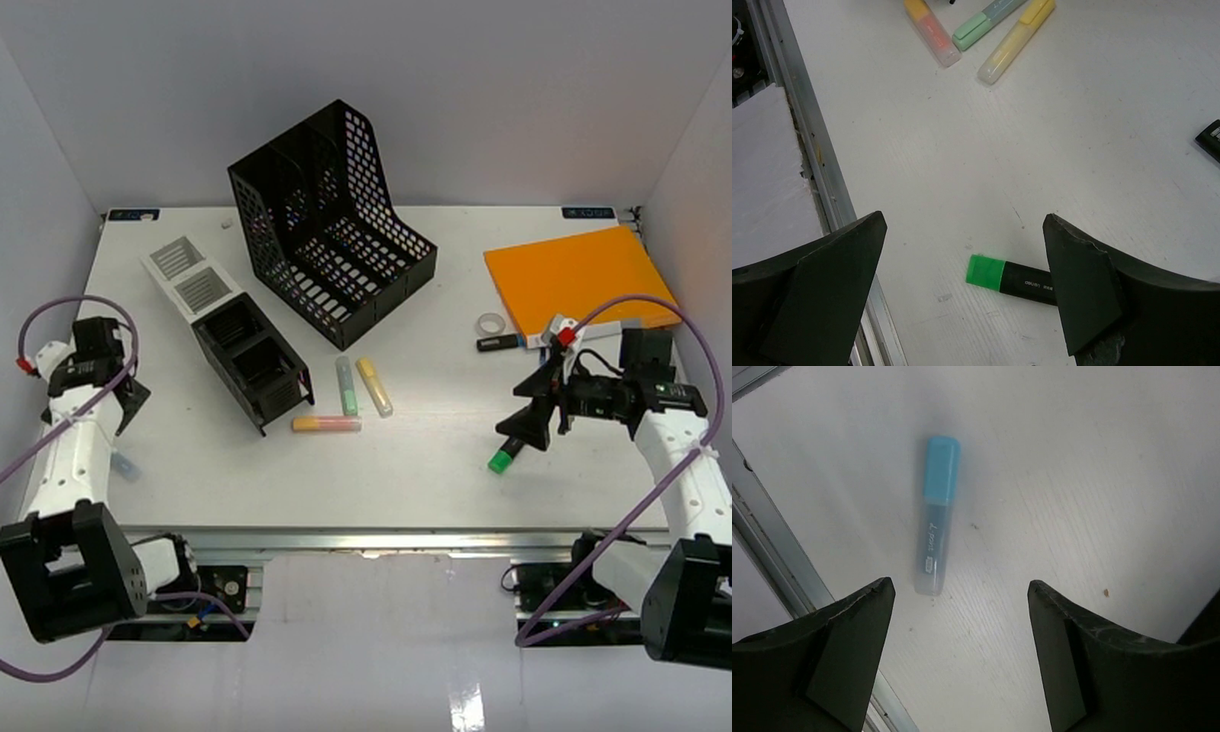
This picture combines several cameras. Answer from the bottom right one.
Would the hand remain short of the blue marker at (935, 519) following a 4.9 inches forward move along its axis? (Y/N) N.
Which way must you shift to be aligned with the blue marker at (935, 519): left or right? left
